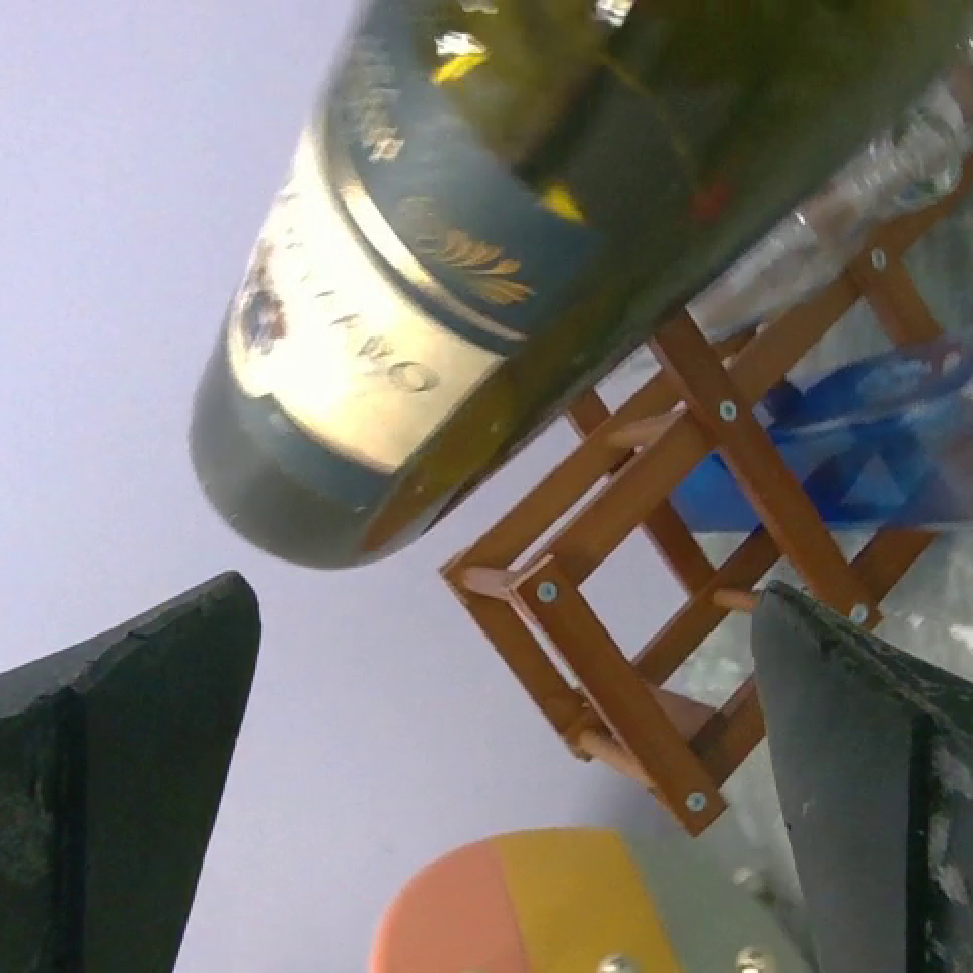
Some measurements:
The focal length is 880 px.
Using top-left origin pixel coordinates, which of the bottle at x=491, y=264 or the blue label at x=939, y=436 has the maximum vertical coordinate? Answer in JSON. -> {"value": "the blue label"}
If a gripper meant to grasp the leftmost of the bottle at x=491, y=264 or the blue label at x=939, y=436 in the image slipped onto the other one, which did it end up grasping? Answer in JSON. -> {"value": "the blue label"}
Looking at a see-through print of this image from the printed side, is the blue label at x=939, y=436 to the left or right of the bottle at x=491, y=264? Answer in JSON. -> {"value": "right"}
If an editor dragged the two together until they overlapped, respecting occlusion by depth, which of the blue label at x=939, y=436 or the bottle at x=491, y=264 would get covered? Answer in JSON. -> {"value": "the blue label"}
